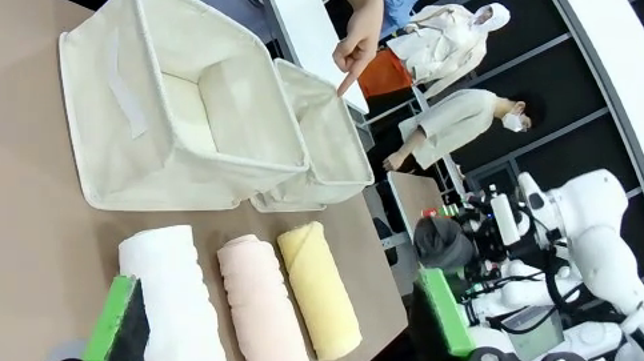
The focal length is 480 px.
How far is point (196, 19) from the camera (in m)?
0.588
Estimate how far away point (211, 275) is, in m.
0.581
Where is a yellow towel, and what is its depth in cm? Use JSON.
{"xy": [322, 297], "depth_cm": 69.5}
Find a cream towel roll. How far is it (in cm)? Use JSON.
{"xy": [266, 323], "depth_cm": 54.7}
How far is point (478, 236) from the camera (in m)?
0.764
